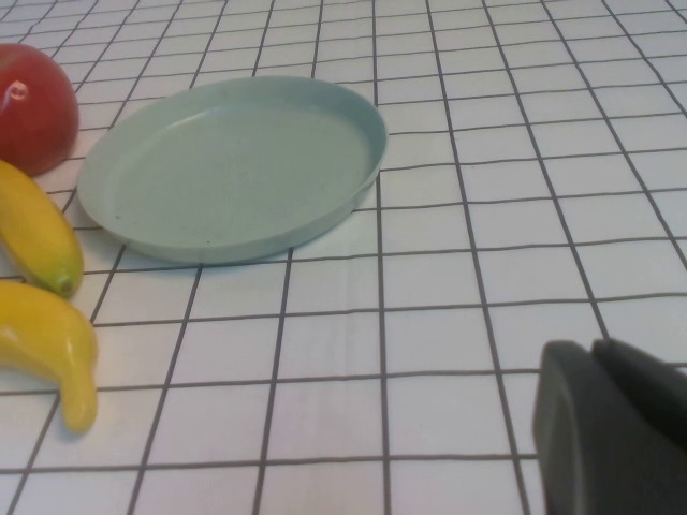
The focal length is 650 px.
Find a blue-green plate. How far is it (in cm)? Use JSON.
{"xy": [231, 161], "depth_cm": 40.2}
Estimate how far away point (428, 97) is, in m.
0.439
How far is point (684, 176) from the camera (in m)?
0.347
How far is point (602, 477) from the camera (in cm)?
7.3
